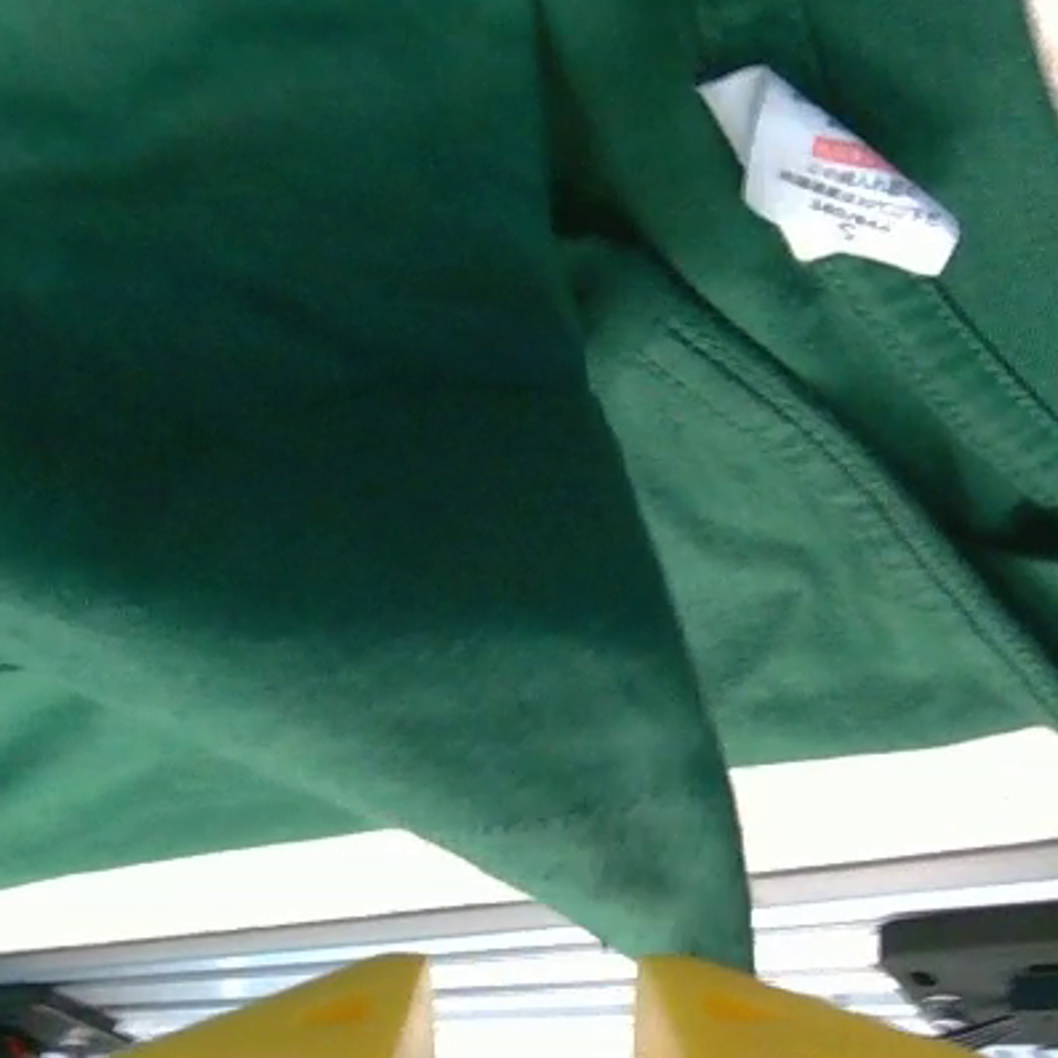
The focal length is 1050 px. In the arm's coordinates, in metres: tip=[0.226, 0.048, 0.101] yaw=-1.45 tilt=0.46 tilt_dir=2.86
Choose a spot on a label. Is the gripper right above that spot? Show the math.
Label: at (819, 179)
Spot straight below the gripper: (602, 629)
Gap right in the picture ≈ 0.017 m
Gap up in the picture ≈ 0.034 m
Picture right, in the arm's axes = (cos(yaw), sin(yaw)) = (cos(-1.45), sin(-1.45)) = (0.121, -0.993)
Picture up, in the arm's axes = (-sin(yaw), cos(yaw)) = (0.993, 0.121)
Move = gap right × picture right + gap up × picture up = 0.017 × (0.121, -0.993) + 0.034 × (0.993, 0.121) = (0.036, -0.013) m
Target = tip + move = (0.226, 0.048) + (0.036, -0.013) = (0.262, 0.035) m
Length of the move = √(0.036² + (-0.013)²) = 0.038 m
Lined up (within 0.02 m)? 0.038 ≥ 0.02, so no
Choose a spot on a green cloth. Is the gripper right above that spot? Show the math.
Green cloth: at (251, 406)
Spot straight below the gripper: (602, 629)
Gap right in the picture ≈ -0.051 m
Gap up in the picture ≈ 0.006 m
Picture right, in the arm's axes = (cos(yaw), sin(yaw)) = (cos(-1.45), sin(-1.45)) = (0.121, -0.993)
Picture up, in the arm's axes = (-sin(yaw), cos(yaw)) = (0.993, 0.121)
Move = gap right × picture right + gap up × picture up = -0.051 × (0.121, -0.993) + 0.006 × (0.993, 0.121) = (0.000, 0.051) m
Target = tip + move = (0.226, 0.048) + (0.000, 0.051) = (0.226, 0.099) m
Length of the move = √(0.000² + 0.051²) = 0.051 m
Lined up (within 0.02 m)? 0.051 ≥ 0.02, so no
